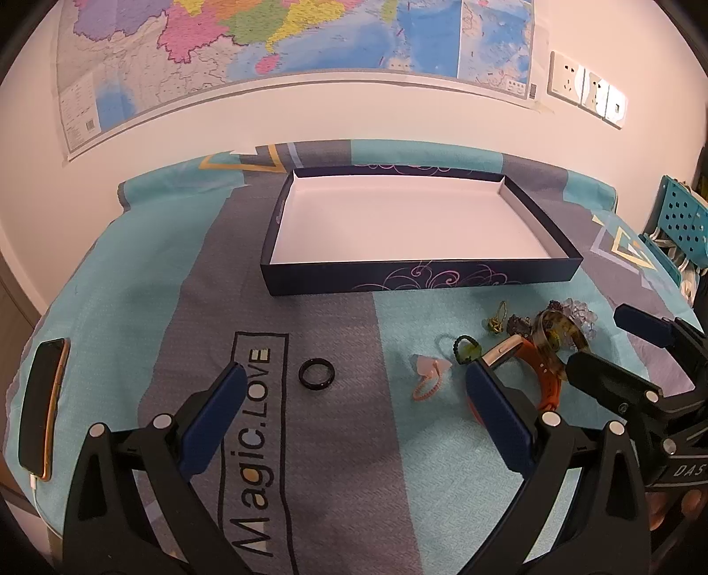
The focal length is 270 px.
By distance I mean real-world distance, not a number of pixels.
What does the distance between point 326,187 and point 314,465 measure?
29.7cm

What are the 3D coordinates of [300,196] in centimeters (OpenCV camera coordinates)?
(-6.6, -10.9, 31.3)

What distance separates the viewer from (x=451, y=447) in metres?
0.13

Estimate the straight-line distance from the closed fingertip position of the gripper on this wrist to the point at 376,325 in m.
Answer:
0.06

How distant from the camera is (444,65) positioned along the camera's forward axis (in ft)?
0.93

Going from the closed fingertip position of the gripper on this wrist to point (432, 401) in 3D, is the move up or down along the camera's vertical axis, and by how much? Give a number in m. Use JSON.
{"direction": "down", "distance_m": 0.034}

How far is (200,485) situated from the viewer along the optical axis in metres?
0.10

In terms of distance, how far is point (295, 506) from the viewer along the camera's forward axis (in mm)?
102

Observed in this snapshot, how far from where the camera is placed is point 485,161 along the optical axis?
371 millimetres

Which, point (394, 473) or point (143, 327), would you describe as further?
point (143, 327)

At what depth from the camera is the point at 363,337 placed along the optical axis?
0.594 feet

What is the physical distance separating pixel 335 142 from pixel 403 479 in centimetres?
39.9

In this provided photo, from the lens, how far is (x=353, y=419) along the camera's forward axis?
14.1cm

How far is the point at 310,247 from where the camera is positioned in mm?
243

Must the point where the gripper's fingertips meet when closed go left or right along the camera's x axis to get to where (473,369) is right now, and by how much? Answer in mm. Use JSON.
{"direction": "right", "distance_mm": 47}

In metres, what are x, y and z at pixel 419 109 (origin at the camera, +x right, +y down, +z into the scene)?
(0.096, -0.263, 0.334)

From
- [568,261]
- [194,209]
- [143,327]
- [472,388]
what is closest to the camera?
[472,388]

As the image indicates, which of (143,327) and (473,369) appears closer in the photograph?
(473,369)

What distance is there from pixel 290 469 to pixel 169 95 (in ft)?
1.63

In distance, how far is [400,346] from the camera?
0.577 ft

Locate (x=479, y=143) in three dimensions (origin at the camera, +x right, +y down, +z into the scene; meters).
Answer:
(0.203, -0.234, 0.369)

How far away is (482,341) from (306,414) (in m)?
0.13

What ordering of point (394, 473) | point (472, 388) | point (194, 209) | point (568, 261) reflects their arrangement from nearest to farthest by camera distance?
point (472, 388), point (394, 473), point (568, 261), point (194, 209)

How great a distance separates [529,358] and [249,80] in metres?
0.46

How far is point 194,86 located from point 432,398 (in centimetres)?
48.5

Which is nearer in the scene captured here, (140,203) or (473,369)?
(473,369)

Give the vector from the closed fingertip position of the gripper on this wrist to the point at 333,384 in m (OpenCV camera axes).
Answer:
(-0.013, 0.024, 0.026)
